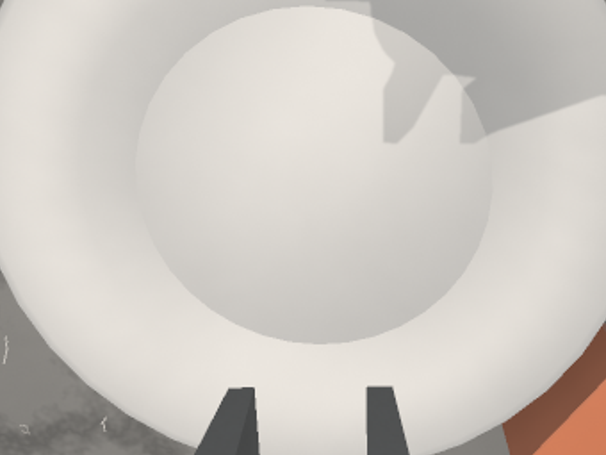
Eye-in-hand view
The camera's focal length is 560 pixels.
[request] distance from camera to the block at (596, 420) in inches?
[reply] 7.8
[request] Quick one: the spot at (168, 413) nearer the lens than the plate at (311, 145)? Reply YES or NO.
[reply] NO.
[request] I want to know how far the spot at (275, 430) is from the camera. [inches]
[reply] 9.2
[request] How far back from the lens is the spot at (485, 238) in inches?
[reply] 7.9
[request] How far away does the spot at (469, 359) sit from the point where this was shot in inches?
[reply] 8.4
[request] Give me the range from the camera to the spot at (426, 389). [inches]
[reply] 8.7
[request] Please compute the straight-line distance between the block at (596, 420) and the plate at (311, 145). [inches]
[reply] 5.6
